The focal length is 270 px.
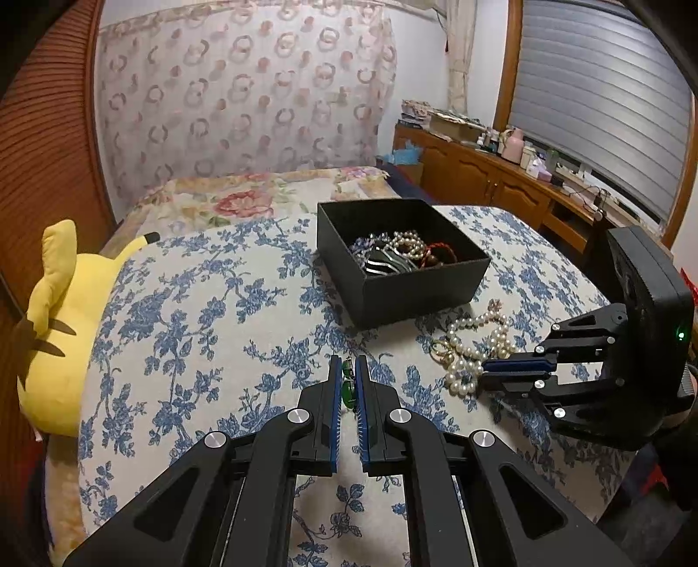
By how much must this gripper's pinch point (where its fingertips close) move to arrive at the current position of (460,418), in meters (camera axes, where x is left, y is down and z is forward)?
(-0.080, 0.053, 0.036)

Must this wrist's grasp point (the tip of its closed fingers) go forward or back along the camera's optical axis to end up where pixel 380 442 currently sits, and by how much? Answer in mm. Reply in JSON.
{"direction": "back", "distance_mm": 59}

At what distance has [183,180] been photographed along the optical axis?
1082 millimetres

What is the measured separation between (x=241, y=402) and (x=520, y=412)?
213mm

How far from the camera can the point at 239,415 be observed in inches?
6.17

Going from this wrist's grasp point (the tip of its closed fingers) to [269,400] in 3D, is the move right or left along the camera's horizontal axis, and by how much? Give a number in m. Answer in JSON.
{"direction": "left", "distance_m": 0.054}

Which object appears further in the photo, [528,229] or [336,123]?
[336,123]

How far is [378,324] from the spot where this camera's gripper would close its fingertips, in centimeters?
9.7

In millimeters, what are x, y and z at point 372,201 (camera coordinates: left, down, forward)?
(-26, -104, 281)

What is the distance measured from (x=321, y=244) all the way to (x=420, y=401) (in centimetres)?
18.2

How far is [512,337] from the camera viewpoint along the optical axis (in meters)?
0.227

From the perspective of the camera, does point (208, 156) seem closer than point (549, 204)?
No

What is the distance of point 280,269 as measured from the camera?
27.0 cm

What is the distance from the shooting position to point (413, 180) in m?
1.882

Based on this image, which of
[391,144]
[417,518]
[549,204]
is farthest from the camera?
[391,144]

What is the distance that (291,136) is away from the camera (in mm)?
1769

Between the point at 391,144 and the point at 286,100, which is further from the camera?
the point at 391,144

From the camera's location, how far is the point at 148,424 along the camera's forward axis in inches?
5.33

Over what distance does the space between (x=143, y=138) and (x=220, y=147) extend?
0.645 metres

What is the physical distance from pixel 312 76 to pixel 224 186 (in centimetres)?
119.4

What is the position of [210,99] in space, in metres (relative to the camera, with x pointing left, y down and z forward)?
(0.975, -1.395, 1.317)

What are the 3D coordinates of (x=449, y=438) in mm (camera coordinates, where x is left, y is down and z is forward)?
(-32, 45, 73)

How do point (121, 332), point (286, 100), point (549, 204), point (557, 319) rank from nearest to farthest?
1. point (121, 332)
2. point (557, 319)
3. point (549, 204)
4. point (286, 100)

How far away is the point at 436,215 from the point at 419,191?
1.091 m

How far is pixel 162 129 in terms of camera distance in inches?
50.79

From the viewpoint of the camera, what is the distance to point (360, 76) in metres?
1.560

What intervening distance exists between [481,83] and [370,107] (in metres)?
0.960
